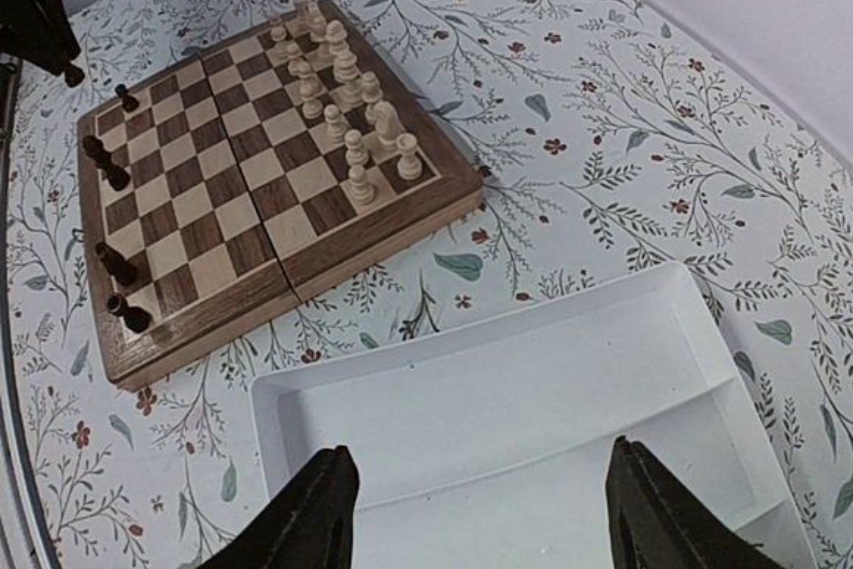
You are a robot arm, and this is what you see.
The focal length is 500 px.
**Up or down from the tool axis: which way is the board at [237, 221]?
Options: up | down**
down

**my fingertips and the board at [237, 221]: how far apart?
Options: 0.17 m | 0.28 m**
0.28 m

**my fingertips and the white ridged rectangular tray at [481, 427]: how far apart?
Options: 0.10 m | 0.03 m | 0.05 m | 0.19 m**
0.19 m

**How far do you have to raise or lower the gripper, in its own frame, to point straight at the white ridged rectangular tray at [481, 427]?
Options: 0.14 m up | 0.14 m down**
0.14 m down

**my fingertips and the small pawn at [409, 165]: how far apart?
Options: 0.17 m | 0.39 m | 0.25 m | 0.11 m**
0.25 m

